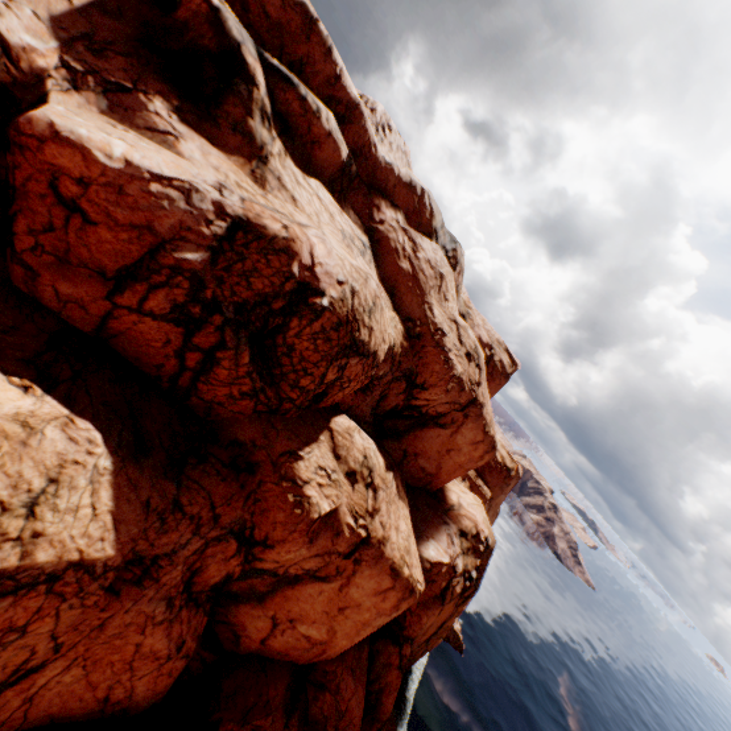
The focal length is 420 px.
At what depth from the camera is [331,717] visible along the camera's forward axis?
2520 cm

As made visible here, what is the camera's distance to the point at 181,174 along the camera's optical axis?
54.2 ft

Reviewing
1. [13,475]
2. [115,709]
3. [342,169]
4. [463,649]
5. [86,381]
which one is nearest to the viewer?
[13,475]

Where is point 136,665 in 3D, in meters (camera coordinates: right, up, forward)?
(-9.85, -12.91, 17.46)

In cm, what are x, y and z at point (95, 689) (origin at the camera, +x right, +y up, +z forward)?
(-1141, -1369, 1708)

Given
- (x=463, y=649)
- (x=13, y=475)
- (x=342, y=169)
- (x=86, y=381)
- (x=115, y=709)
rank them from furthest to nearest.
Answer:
(x=463, y=649) → (x=342, y=169) → (x=115, y=709) → (x=86, y=381) → (x=13, y=475)

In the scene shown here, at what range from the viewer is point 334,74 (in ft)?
89.5

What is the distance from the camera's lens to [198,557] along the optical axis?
18.1 metres

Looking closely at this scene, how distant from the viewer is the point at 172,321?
16.4 m

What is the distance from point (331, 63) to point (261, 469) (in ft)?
81.8

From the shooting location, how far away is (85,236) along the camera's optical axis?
1509cm

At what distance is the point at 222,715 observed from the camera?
71.0 ft

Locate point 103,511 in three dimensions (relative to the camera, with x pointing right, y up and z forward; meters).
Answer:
(-8.23, -4.58, 12.91)

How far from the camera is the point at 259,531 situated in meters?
19.4

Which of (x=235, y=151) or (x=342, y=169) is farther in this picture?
(x=342, y=169)

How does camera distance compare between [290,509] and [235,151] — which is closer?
[290,509]

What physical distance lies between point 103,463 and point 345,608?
17545 millimetres

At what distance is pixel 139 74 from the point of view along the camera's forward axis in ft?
61.9

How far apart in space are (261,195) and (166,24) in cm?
960

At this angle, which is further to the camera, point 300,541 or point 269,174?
point 269,174

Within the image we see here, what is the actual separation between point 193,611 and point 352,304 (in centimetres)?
1652

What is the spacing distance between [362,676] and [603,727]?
6791 cm

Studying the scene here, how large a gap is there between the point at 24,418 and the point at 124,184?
8.35 m
